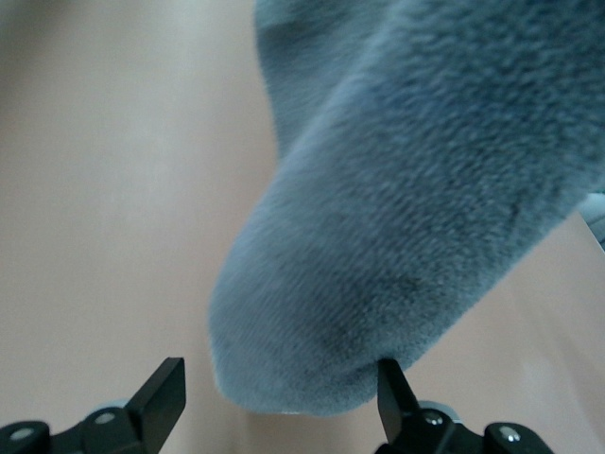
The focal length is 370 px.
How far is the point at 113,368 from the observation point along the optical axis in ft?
1.07

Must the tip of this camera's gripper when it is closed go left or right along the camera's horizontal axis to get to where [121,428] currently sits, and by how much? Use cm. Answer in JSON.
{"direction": "left", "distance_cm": 4.1}

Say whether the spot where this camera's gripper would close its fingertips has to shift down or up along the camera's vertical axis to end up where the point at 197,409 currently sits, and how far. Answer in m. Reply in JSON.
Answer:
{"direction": "down", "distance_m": 0.096}

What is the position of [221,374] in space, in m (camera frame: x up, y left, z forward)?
(-0.066, 0.038, 0.168)

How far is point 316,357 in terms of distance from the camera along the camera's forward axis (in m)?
0.15

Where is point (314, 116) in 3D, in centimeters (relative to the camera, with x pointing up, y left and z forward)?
(4.3, -0.3, 13.7)

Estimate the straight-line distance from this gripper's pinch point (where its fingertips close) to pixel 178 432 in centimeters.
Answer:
20.7

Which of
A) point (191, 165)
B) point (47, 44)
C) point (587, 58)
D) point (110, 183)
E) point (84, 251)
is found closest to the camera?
point (587, 58)

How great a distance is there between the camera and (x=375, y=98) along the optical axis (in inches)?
4.14

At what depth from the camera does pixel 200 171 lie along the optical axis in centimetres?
49.2

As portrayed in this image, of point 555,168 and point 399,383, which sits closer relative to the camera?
point 555,168

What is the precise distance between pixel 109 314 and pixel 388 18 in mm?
360

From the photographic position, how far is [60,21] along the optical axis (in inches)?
23.21

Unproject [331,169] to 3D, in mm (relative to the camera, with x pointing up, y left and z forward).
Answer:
(20, -8, 118)

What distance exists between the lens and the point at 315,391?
6.35 inches

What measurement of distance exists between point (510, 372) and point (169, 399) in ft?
1.44

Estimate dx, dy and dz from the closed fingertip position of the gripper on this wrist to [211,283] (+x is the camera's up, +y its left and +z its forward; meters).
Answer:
(0.005, 0.093, 0.238)

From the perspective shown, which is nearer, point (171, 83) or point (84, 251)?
point (84, 251)

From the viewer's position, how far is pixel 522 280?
53.5 cm

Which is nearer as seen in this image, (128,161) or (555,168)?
(555,168)

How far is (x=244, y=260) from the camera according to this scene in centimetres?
14.1

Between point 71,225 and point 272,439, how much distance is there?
0.31 m

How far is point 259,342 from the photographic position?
5.99 inches

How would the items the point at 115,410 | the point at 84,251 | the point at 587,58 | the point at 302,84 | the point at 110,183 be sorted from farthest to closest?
the point at 110,183, the point at 84,251, the point at 302,84, the point at 115,410, the point at 587,58

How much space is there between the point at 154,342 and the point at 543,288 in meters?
0.53

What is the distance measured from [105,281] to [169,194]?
134 mm

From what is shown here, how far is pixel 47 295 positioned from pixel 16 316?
0.03m
